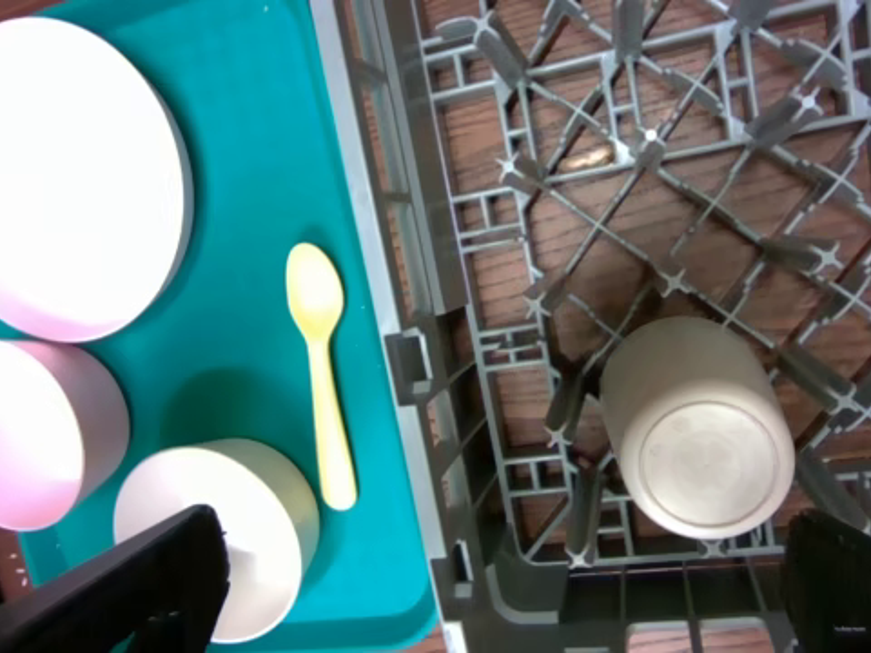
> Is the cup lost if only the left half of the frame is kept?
yes
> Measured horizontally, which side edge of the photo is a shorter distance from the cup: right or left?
right
